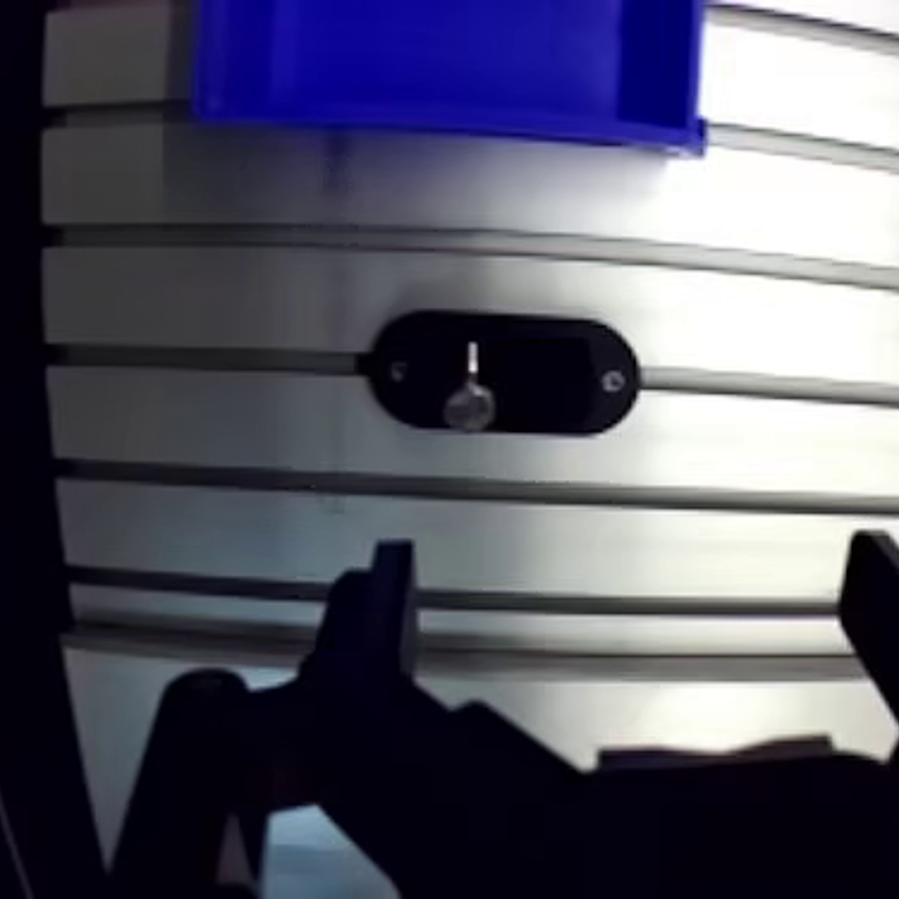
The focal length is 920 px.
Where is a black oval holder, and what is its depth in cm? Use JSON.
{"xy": [541, 374], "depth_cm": 34.7}
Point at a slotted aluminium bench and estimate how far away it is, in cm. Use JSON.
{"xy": [661, 515], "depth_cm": 37.7}
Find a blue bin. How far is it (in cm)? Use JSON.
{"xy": [443, 65], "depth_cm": 32.6}
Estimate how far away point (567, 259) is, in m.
0.348
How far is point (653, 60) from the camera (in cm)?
31.1
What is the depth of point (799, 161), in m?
0.336
